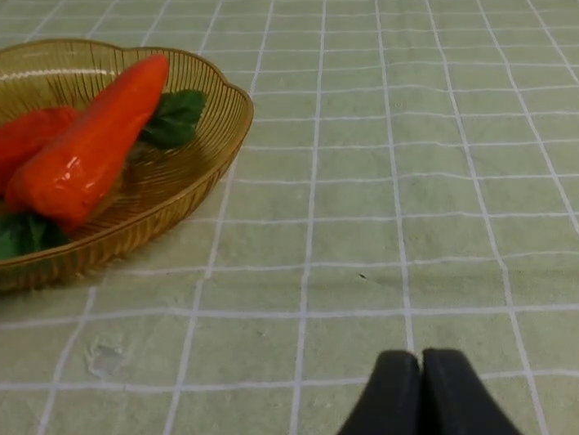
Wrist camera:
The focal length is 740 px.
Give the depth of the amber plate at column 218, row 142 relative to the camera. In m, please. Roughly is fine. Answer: 0.45 metres
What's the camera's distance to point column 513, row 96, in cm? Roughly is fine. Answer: 54 centimetres
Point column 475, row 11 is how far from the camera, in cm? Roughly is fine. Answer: 71 centimetres
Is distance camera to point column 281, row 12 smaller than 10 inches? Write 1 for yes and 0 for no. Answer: 0
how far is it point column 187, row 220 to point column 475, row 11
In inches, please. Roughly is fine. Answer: 17 inches
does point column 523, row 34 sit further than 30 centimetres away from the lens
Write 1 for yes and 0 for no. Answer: 1
